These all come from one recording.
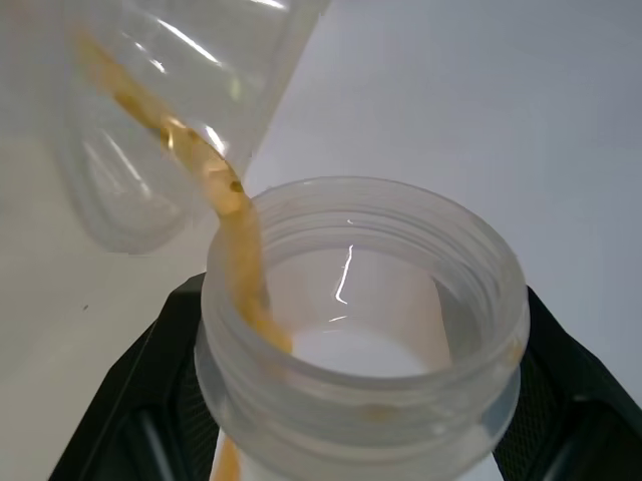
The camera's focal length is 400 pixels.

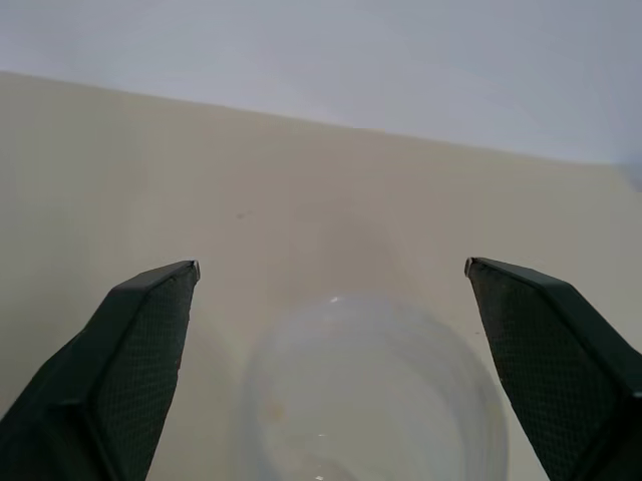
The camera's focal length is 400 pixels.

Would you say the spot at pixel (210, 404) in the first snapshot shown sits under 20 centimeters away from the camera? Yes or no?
yes
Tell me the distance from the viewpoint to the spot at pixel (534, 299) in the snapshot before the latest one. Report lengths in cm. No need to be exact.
8 centimeters
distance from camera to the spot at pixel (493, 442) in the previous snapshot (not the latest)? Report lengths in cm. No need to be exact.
7 centimeters
